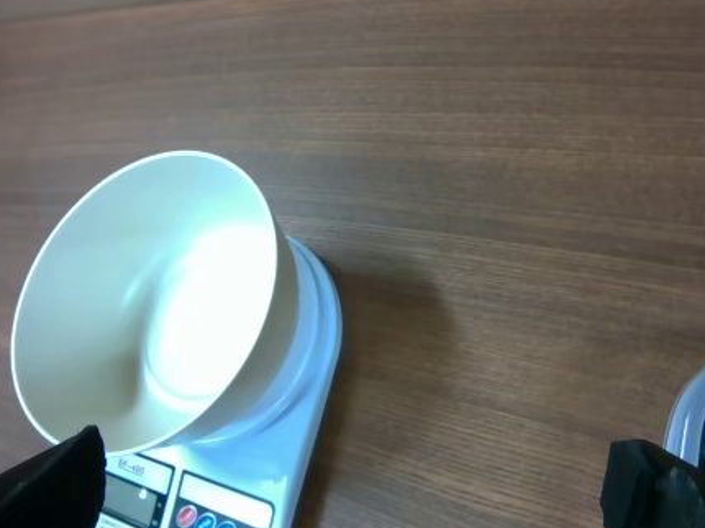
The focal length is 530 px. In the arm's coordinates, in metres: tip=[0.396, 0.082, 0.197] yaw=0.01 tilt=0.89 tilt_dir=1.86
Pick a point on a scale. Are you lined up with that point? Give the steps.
Scale: at (199, 505)
Where the gripper would land if lowered straight down: (492, 490)
Gap right in the picture ≈ -0.166 m
Gap up in the picture ≈ -0.008 m
Picture right, in the arm's axes = (cos(yaw), sin(yaw)) = (cos(0.01), sin(0.01)) = (1.000, 0.010)
Picture up, in the arm's axes = (-sin(yaw), cos(yaw)) = (-0.010, 1.000)
Move = gap right × picture right + gap up × picture up = -0.166 × (1.000, 0.010) + (-0.008) × (-0.010, 1.000) = (-0.166, -0.010) m
New position = tip + move = (0.396, 0.082) + (-0.166, -0.010) = (0.230, 0.072) m
Length of the move = √((-0.166)² + (-0.010)²) = 0.166 m
Lined up (within 0.02 m)? 0.166 ≥ 0.02, so no
